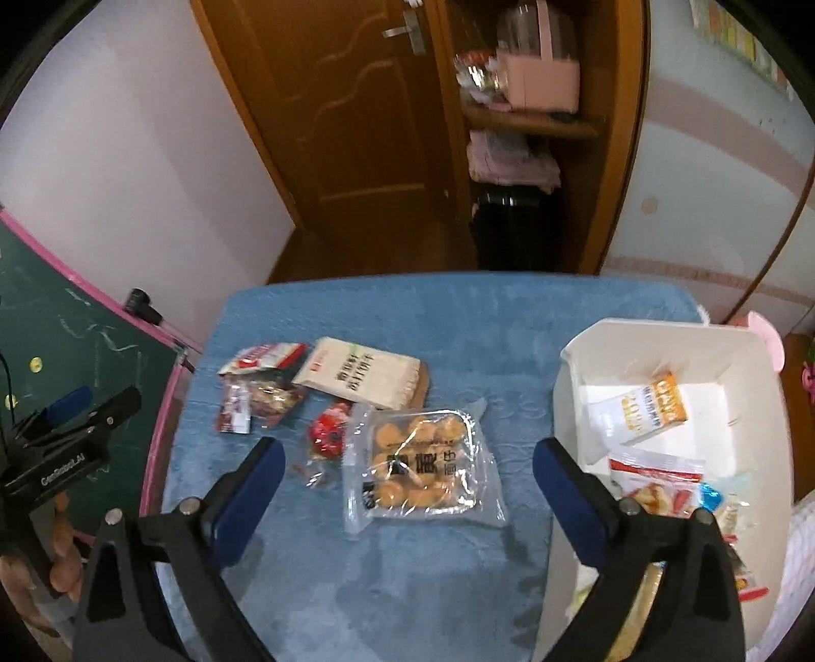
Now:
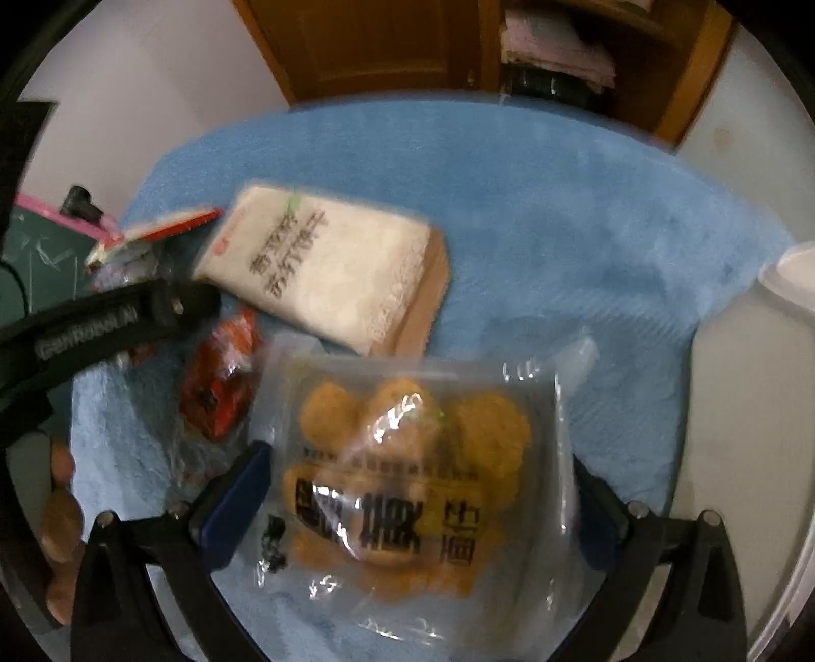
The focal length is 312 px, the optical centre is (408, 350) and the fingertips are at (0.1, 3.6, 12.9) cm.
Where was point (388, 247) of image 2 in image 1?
[402, 368]
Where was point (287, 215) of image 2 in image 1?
[351, 354]
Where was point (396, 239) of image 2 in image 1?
[405, 365]
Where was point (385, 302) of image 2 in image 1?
[404, 390]
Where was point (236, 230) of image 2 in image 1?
[323, 360]
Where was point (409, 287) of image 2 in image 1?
[414, 384]
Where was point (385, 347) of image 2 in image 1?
[407, 406]
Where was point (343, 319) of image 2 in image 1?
[387, 398]
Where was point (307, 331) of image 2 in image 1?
[371, 404]
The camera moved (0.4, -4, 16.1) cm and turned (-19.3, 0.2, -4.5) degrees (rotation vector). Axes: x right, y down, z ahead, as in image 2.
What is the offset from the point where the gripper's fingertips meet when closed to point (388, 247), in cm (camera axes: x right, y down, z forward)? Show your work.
In image 1: (402, 368)
Lens distortion: too large to triangulate
Depth ≈ 11.6 cm
Right of the camera ≈ -0.8 cm
Down from the camera ≈ -4.0 cm
Offset = (right, down, depth) - fingertips = (-0.8, -4.0, 11.6) - (0.1, 3.6, 12.9) = (-0.9, -7.6, -1.3) cm
Would closing now pinch that exact spot? no
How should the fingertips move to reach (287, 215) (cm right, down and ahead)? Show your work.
In image 1: (351, 354)
Lens distortion: too large to triangulate
Depth ≈ 12.6 cm
Right of the camera ≈ -5.6 cm
Down from the camera ≈ -6.2 cm
Offset = (right, down, depth) - fingertips = (-5.6, -6.2, 12.6) - (0.1, 3.6, 12.9) = (-5.7, -9.8, -0.3) cm
Would closing now pinch that exact spot? no
